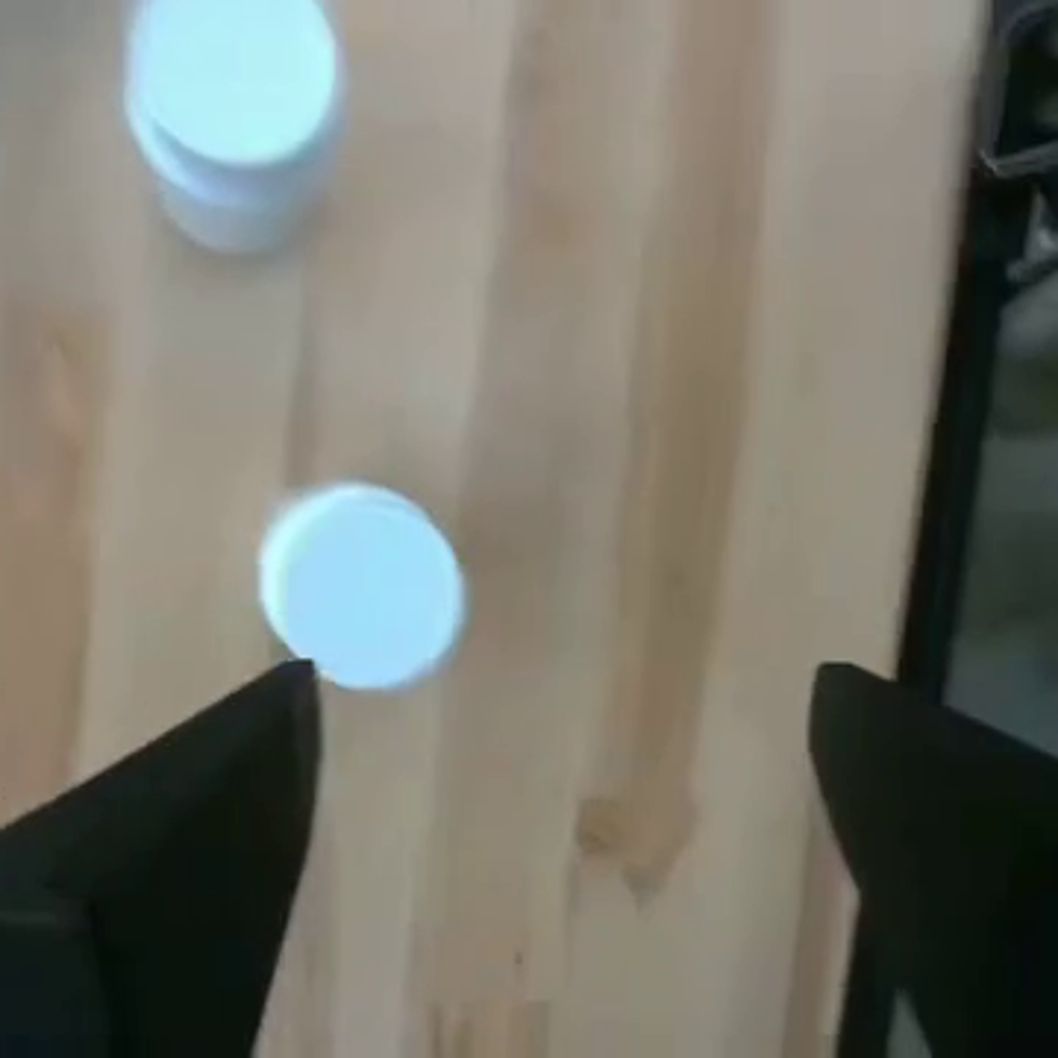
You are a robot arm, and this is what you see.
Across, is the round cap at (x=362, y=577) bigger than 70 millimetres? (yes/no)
no

